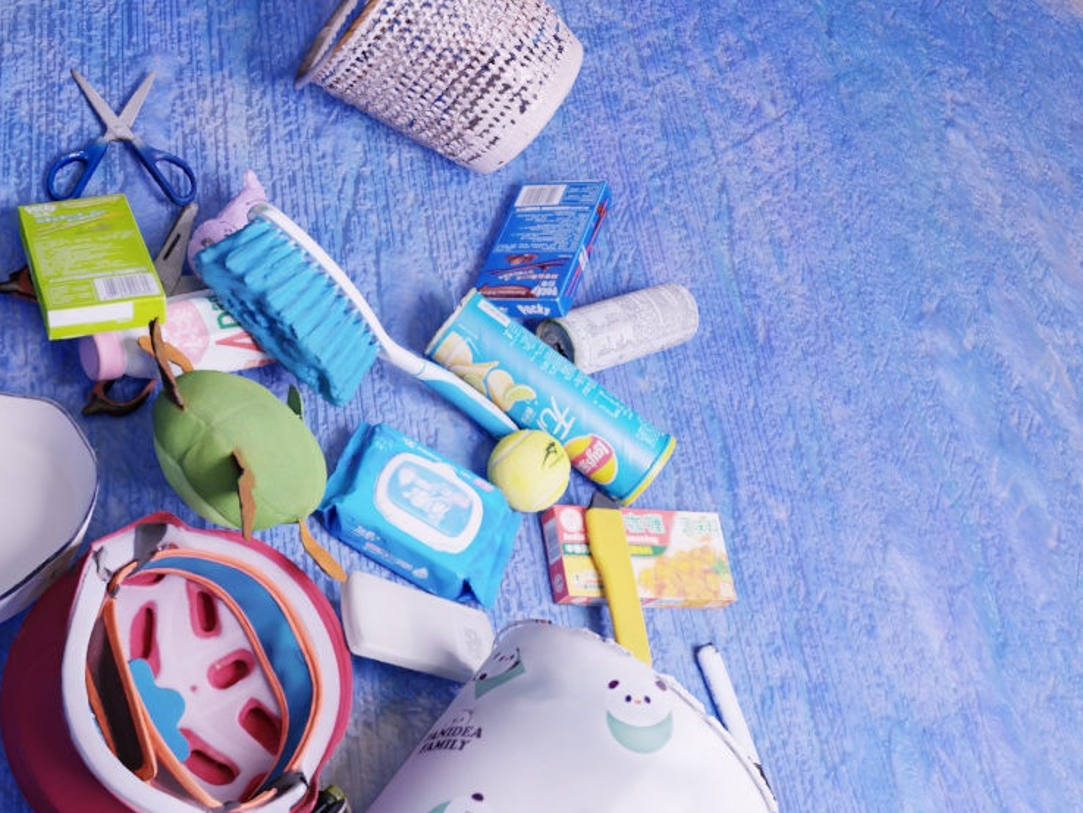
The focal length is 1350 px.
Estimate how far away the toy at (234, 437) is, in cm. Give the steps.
Edges: (151, 324), (344, 579)
Actual span across the line of sight ≈ 21.8 cm
Span in pixels = √((344 - 151)² + (579 - 324)²) = 320 px
Depth = focal length · actual span / span in pixels = 1350 · 21.8 / 320 = 92.0 cm
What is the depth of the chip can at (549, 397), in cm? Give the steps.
Edges: (447, 319), (657, 476)
Actual span across the line of sight ≈ 21.6 cm
Span in pixels = √((657 - 447)² + (476 - 319)²) = 262 px
Depth = focal length · actual span / span in pixels = 1350 · 21.6 / 262 = 111.3 cm
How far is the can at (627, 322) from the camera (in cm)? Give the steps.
Edges: (549, 345), (694, 299)
Actual span across the line of sight ≈ 13.4 cm
Span in pixels = √((694 - 549)² + (345 - 299)²) = 152 px
Depth = focal length · actual span / span in pixels = 1350 · 13.4 / 152 = 119.0 cm
